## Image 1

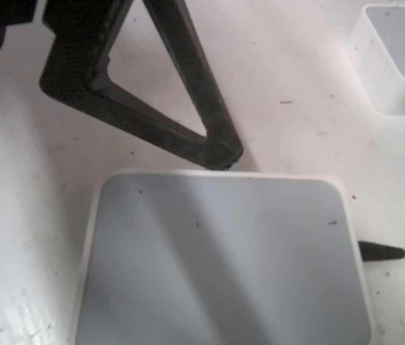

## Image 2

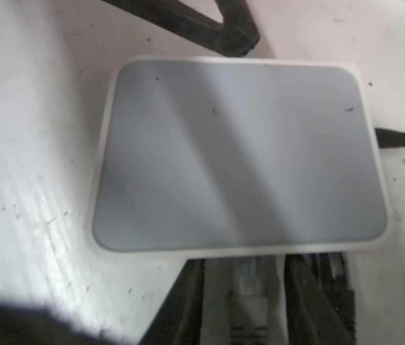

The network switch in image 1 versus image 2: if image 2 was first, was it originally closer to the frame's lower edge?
no
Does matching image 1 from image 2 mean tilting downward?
no
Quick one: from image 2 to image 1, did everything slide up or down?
down
